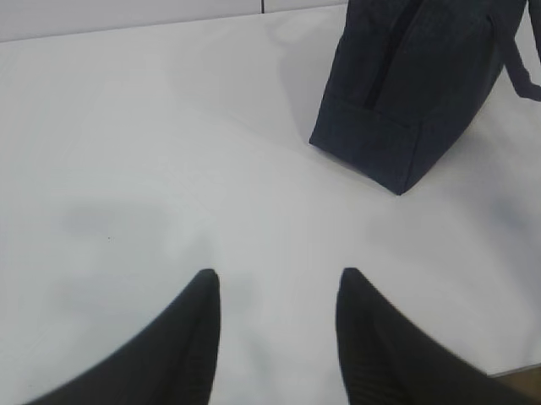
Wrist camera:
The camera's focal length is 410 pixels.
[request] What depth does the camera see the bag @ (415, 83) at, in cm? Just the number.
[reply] 36.8
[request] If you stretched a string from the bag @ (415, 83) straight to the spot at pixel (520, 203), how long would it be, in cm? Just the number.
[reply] 18.6
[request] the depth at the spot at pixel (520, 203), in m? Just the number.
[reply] 0.438
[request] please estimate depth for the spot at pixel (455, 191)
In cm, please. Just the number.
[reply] 44.8
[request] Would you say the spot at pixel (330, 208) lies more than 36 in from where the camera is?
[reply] No.
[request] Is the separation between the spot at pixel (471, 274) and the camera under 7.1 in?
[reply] No.
